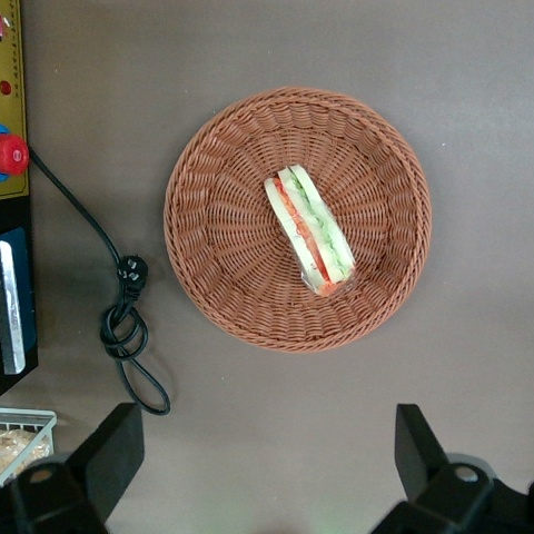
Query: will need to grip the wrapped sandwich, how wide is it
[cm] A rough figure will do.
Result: 5 cm
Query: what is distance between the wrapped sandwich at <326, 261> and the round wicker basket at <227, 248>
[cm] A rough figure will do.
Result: 15 cm
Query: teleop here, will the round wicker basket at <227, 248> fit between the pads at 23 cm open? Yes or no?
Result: no
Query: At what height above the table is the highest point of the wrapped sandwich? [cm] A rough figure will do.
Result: 13 cm
